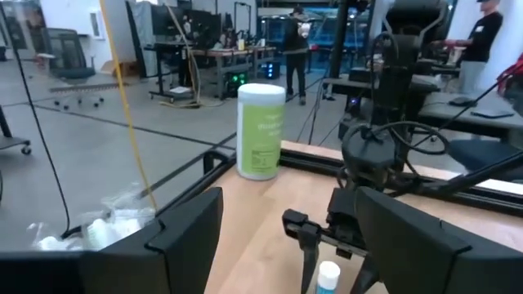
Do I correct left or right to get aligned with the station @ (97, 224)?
left

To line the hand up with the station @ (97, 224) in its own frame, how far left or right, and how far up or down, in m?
left 0.138 m, down 0.068 m

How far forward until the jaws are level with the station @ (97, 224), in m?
0.073 m

